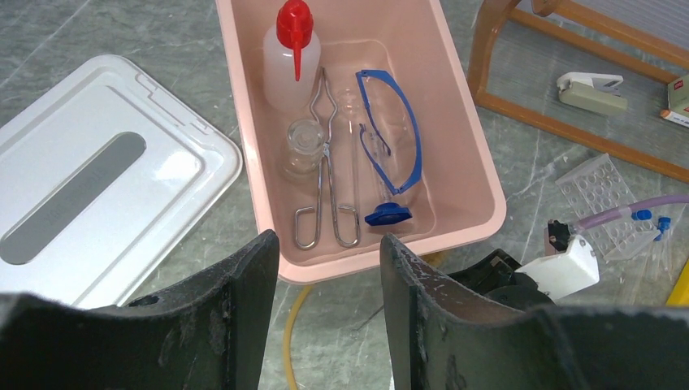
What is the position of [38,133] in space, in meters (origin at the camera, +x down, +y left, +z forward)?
(-0.068, 0.325, 0.369)

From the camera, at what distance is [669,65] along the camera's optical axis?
592mm

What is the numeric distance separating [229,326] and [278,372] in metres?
0.334

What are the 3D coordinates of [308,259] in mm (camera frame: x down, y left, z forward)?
(71, 40, 402)

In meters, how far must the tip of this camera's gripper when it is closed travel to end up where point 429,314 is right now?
0.083

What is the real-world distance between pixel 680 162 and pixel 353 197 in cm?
56.0

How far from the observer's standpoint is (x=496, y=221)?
1.003 ft

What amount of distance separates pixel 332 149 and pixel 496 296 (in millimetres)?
252

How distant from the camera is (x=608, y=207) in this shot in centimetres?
48.2

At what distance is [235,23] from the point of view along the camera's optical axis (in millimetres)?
299

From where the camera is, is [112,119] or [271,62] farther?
[112,119]

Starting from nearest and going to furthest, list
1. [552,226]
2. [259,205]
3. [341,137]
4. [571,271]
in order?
[259,205] → [571,271] → [552,226] → [341,137]

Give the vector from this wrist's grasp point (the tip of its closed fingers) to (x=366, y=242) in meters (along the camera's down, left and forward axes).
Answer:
(0.037, -0.033, 0.271)

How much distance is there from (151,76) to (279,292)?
30.0 centimetres

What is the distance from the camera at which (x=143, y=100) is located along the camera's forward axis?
15.74 inches

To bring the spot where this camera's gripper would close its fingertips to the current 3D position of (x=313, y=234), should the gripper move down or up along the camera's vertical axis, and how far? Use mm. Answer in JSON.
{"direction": "down", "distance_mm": 26}

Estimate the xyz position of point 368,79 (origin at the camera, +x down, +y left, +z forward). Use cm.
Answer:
(-15.8, -3.3, 46.9)

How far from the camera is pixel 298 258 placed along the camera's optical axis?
0.398 meters

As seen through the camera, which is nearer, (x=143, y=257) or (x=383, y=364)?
(x=143, y=257)

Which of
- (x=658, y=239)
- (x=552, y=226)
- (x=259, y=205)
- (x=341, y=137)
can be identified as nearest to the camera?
(x=259, y=205)

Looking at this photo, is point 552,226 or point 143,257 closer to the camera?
point 552,226

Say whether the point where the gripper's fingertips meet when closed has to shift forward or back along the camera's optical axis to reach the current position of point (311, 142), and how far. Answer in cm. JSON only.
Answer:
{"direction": "forward", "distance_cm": 19.8}

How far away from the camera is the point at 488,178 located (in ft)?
1.038

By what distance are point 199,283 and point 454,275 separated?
1.087ft

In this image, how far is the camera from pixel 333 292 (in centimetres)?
40.6

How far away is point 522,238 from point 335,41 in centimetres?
35.6

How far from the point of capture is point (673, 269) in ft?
1.703
